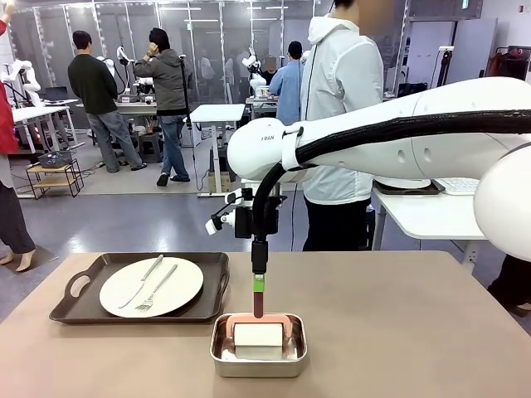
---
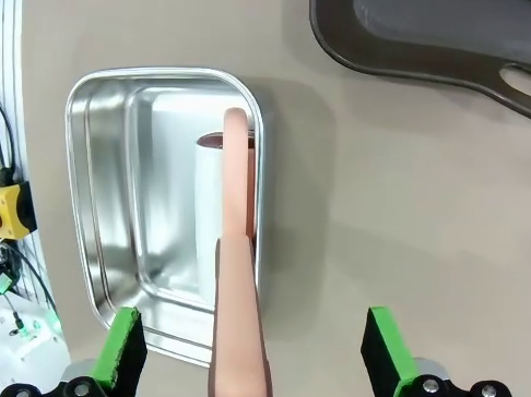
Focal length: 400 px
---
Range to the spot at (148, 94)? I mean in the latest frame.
10.0 in
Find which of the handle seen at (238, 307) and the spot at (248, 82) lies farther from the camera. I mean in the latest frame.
the spot at (248, 82)
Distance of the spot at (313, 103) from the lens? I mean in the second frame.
8.9 in
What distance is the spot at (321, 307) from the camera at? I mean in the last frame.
10.4 in
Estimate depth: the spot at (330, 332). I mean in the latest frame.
10.6 in
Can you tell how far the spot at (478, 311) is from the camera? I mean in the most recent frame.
9.0 in
